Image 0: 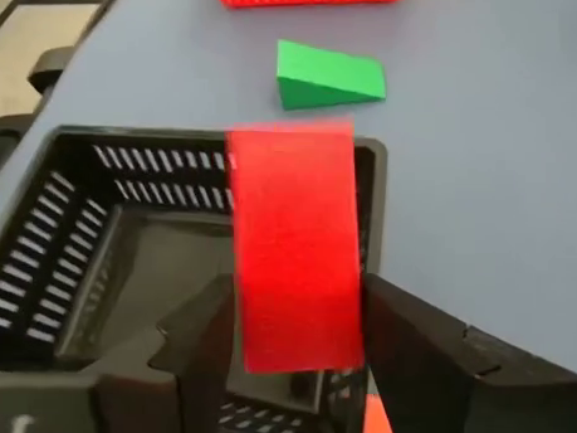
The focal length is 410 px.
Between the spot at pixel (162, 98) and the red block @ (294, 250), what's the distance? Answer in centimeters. 20.2 cm
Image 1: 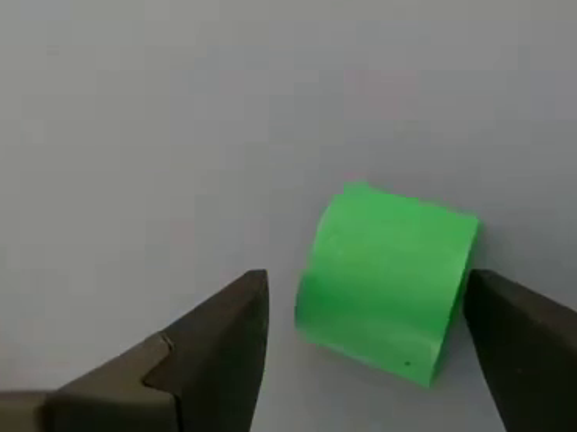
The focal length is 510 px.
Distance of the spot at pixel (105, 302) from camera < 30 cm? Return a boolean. True
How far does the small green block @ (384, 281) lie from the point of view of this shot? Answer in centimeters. 9.6 cm
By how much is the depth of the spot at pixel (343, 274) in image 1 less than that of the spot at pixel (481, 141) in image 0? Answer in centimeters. 11.4 cm
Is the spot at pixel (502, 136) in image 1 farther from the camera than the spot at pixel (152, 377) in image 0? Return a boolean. True
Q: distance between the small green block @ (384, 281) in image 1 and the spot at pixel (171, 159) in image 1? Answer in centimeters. 7.0 cm
